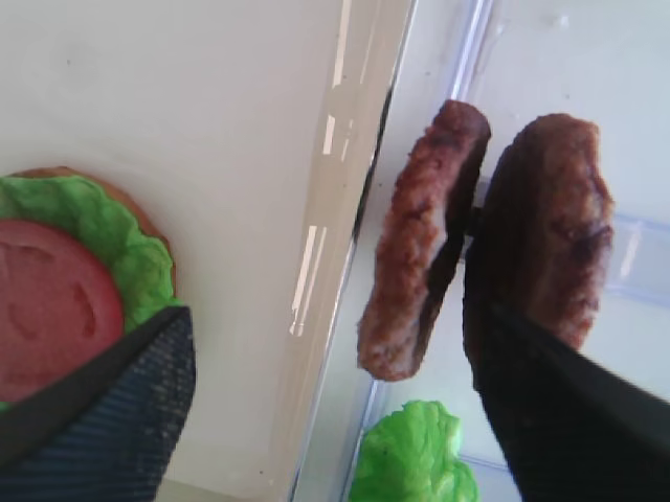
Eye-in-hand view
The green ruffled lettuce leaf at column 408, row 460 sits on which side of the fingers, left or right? right
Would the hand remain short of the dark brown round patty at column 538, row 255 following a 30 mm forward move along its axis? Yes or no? no
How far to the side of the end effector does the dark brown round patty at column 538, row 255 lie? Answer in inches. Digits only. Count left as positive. -2.0
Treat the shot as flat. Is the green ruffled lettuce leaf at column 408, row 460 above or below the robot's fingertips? below
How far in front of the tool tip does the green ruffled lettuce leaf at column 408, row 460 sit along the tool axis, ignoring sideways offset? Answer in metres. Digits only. 0.066
